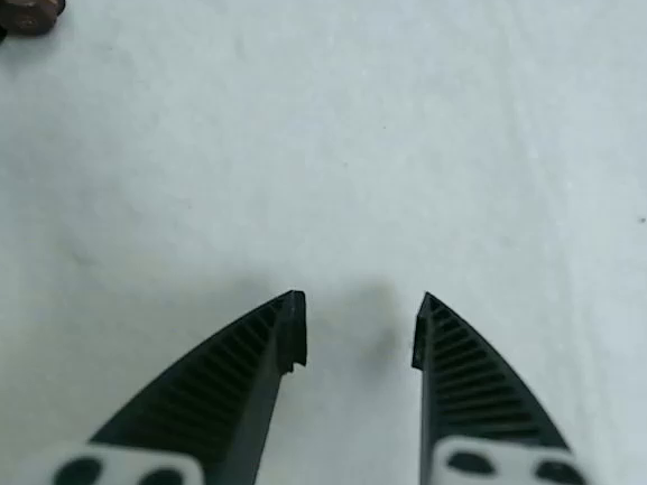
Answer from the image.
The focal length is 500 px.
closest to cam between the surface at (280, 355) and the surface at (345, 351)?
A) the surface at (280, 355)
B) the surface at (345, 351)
A
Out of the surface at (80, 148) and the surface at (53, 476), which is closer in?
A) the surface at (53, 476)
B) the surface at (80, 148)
A
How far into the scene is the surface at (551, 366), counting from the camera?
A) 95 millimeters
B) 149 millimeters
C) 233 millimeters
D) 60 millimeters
B
